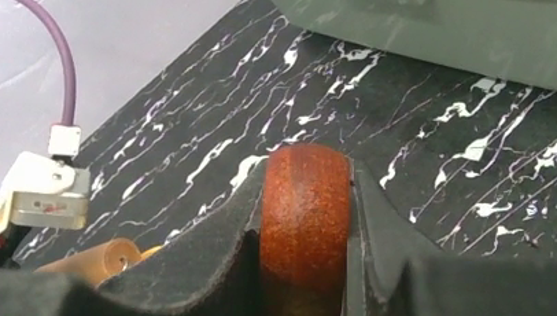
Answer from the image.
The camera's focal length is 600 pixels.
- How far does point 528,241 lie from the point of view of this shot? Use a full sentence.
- The photo places point 528,241 at a depth of 31.1 centimetres.
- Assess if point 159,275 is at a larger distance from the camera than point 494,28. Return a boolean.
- false
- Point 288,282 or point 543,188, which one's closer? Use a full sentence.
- Out of point 543,188 and point 288,282, closest to the camera is point 288,282.
